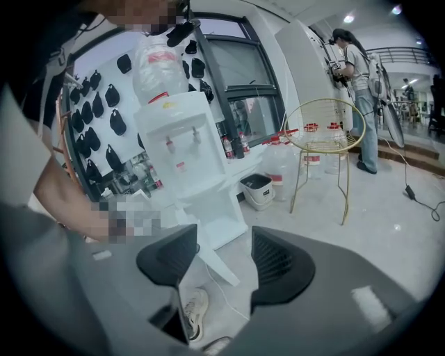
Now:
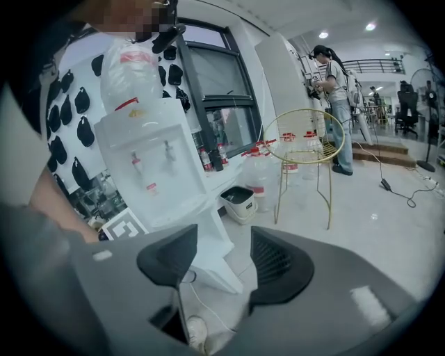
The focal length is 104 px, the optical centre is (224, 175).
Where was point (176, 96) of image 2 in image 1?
[201, 89]
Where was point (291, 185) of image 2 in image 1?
[312, 178]
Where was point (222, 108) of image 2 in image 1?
[245, 98]
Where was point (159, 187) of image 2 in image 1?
[187, 165]
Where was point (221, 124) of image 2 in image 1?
[243, 114]
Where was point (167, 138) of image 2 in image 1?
[194, 124]
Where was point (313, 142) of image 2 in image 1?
[336, 134]
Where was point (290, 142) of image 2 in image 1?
[312, 133]
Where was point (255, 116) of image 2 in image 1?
[279, 105]
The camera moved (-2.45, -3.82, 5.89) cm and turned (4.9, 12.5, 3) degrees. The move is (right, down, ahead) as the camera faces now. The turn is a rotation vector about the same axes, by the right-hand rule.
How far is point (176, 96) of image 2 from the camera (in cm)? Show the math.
Same point in image 1: (201, 89)
Lens distortion: too large to triangulate
Depth by eye ≈ 83.9 cm
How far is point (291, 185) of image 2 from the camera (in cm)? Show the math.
Same point in image 1: (312, 178)
Lens distortion: too large to triangulate
Depth by eye ≈ 102.6 cm
